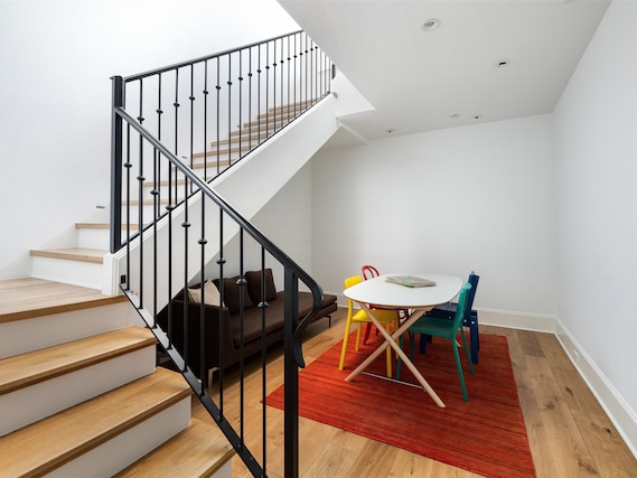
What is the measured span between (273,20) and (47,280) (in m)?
4.72

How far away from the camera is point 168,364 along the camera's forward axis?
9.12 ft

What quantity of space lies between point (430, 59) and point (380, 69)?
443 mm

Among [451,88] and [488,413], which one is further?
[451,88]

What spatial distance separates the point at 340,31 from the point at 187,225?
188cm

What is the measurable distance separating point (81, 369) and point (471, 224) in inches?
168

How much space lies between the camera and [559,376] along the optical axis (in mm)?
2561

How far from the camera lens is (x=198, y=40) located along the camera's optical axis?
145 inches

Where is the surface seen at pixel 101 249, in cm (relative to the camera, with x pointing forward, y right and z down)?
(242, -167, 8)

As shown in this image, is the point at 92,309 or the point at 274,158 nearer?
the point at 92,309

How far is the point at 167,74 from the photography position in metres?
3.38

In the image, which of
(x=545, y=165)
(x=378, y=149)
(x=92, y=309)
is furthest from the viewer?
(x=378, y=149)

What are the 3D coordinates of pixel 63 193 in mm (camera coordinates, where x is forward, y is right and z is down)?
(2570, -2076, -375)

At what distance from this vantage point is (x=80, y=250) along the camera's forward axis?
99.0 inches

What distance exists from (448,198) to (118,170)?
391cm

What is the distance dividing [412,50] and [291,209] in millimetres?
3026

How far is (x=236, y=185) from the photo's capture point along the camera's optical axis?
245 cm

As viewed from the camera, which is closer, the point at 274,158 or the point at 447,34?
the point at 447,34

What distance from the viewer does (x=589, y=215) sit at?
2.36 meters

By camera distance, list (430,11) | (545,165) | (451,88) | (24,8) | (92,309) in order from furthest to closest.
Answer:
(545,165) > (451,88) > (24,8) > (430,11) > (92,309)

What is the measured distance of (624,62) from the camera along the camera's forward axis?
1742mm

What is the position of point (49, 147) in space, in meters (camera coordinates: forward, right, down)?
(2.48, -2.11, -0.72)

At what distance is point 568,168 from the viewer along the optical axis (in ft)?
9.75
